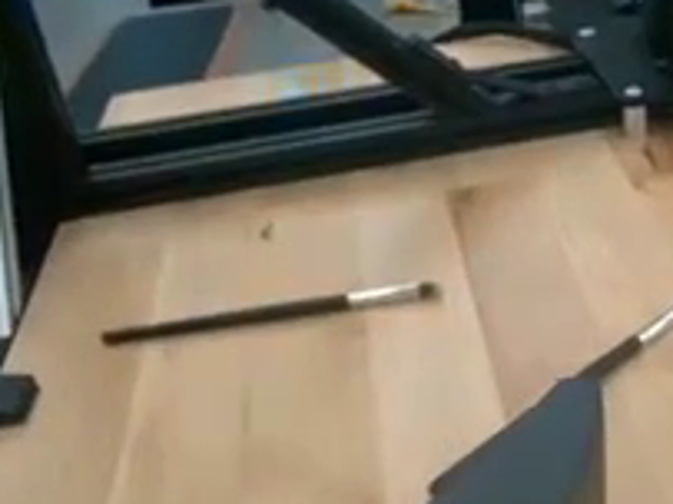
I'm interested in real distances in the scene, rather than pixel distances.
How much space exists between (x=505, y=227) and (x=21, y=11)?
25.3 centimetres

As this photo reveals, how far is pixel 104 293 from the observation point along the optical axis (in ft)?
1.728

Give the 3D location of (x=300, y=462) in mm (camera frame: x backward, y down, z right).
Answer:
(-391, 74, -11)

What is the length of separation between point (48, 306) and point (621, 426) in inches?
10.86

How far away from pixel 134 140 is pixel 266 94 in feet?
0.301

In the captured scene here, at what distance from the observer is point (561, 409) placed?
9.4 centimetres

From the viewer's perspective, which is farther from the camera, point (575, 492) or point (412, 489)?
point (412, 489)

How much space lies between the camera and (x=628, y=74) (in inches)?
22.93

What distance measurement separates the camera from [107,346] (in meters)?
0.485

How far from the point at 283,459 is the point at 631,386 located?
0.417 feet

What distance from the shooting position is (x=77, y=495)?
403 millimetres

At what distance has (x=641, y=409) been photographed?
0.373 meters

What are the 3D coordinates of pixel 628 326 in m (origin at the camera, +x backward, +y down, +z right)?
(-0.417, 0.030, 0.116)

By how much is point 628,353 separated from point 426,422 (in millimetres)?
81

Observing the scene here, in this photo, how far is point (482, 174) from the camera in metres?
0.561

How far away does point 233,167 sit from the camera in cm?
59.3

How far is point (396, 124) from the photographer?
0.591 m

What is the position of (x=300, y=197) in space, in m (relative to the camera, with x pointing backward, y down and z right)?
(-0.576, -0.028, -0.016)

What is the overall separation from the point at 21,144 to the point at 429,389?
0.267 meters
